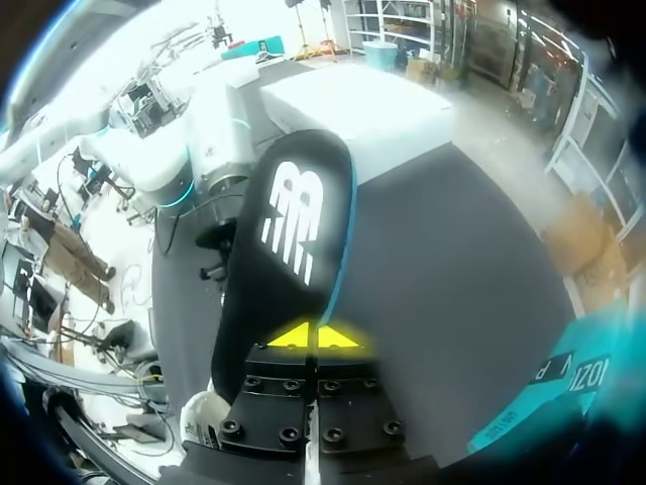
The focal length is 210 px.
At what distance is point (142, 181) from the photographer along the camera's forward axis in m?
0.229

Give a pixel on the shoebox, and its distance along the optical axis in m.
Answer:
(373, 112), 0.285 m

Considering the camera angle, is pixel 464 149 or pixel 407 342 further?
pixel 464 149

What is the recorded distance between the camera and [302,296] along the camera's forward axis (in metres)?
0.117

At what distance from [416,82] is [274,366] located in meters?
3.334

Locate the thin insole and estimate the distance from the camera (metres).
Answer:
(294,244), 0.118 metres

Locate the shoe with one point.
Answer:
(207, 414)

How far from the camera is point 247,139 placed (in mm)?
249

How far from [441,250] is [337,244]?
0.224m

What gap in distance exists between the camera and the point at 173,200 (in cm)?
30.1

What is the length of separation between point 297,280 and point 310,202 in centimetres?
4.4

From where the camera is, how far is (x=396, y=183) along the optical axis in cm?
33.2

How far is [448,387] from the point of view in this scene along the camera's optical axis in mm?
180

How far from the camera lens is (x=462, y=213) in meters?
0.283

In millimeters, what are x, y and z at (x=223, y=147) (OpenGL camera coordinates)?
(-113, 119, -223)

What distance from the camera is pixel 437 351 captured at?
0.676 feet

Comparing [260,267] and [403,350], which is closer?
[260,267]

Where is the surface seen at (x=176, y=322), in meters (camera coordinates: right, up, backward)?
(-0.231, -0.128, -0.279)

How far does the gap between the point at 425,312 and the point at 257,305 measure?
0.211m

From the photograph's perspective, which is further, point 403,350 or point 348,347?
point 403,350
